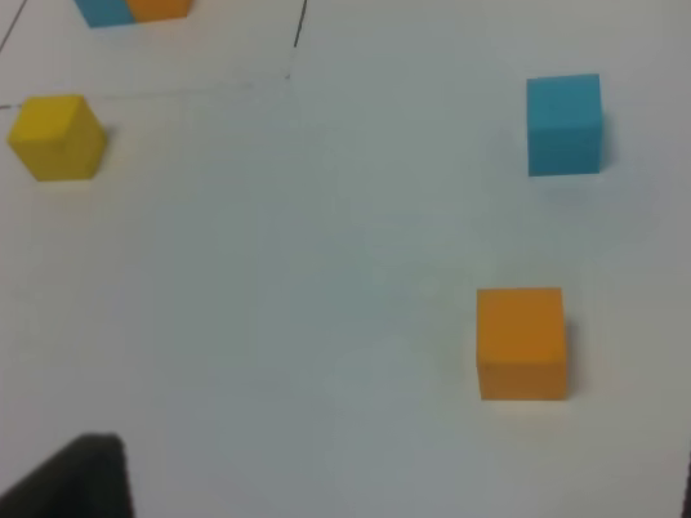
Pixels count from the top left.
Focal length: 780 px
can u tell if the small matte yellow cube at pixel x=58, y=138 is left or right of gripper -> left
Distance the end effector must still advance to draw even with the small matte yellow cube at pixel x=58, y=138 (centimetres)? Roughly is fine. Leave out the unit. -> 38
